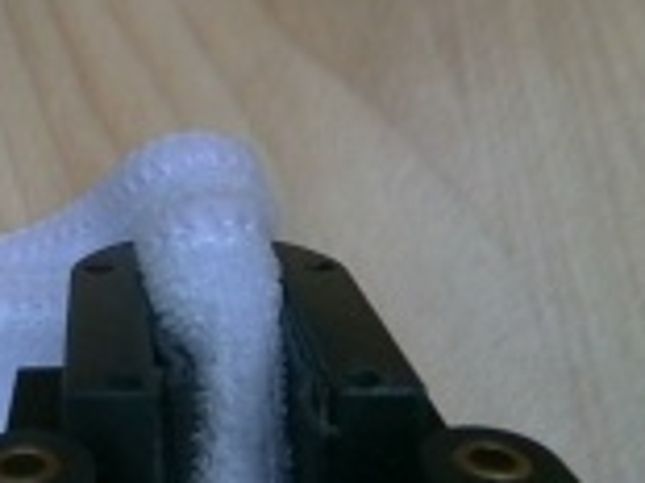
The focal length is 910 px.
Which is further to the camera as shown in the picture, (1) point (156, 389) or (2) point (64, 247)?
(2) point (64, 247)

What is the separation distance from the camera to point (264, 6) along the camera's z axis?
0.467ft

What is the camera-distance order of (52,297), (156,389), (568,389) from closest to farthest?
(156,389)
(52,297)
(568,389)

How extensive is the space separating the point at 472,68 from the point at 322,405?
8.1 cm

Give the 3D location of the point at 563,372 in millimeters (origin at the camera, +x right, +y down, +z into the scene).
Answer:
(31, 18, 130)

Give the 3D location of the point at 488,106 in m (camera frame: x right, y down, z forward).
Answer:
(0.023, -0.020, 0.142)

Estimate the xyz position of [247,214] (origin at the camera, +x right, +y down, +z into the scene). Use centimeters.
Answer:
(-0.8, -0.3, 9.3)

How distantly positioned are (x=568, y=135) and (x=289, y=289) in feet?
0.220

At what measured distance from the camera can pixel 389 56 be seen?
0.142m

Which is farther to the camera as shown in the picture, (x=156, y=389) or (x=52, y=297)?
(x=52, y=297)

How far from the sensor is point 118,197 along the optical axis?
98 millimetres

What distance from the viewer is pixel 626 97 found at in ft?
0.478

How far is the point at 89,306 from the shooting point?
84 millimetres

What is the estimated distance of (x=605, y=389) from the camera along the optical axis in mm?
130

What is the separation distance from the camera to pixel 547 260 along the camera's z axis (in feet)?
0.444

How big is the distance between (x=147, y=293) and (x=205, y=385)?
0.037ft

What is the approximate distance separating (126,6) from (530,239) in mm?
69

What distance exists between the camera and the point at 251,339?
8.8 cm

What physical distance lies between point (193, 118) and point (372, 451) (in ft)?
0.238

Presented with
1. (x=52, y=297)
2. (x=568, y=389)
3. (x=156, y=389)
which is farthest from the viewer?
(x=568, y=389)

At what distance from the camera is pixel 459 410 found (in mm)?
126

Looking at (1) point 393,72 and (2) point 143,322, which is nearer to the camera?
(2) point 143,322
